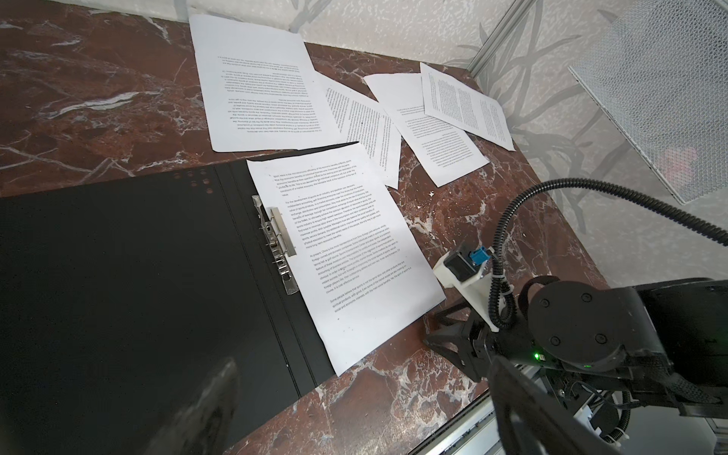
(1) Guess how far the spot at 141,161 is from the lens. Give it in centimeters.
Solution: 32.8 cm.
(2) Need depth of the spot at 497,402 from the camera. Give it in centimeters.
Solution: 8.8 cm.
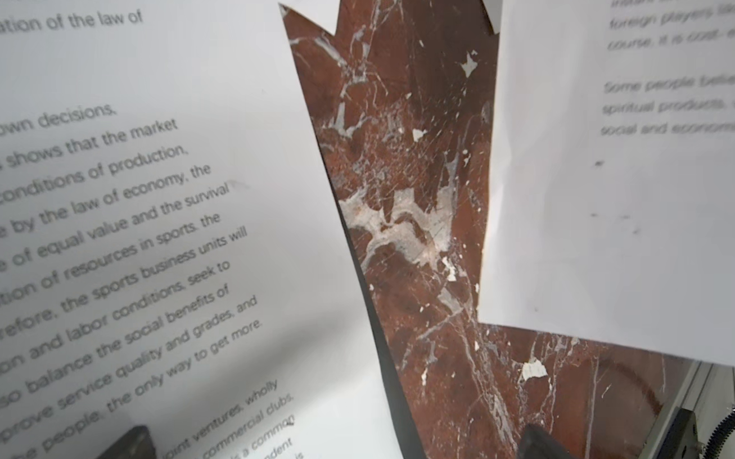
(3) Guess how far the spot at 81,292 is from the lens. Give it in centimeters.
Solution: 8.3 cm.
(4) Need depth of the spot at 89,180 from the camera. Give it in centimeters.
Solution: 8.4 cm.
